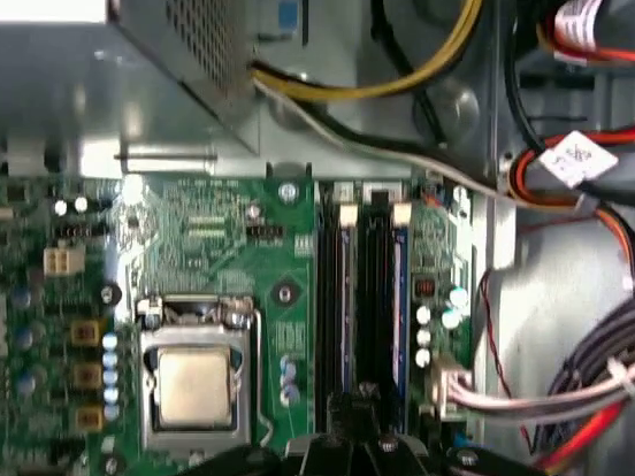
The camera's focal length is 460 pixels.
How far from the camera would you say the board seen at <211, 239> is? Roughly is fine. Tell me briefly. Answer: The estimated depth of the board seen at <211, 239> from the camera is 19 centimeters.
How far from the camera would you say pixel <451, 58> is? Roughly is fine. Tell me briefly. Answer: The estimated depth of pixel <451, 58> from the camera is 14 centimeters.
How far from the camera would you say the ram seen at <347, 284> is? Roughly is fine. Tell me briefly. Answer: The estimated depth of the ram seen at <347, 284> from the camera is 19 centimeters.
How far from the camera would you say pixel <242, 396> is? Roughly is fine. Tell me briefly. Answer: The estimated depth of pixel <242, 396> from the camera is 19 centimeters.
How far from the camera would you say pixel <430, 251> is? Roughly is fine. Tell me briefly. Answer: The estimated depth of pixel <430, 251> from the camera is 19 centimeters.
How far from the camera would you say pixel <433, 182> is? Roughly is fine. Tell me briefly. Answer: The estimated depth of pixel <433, 182> from the camera is 19 centimeters.
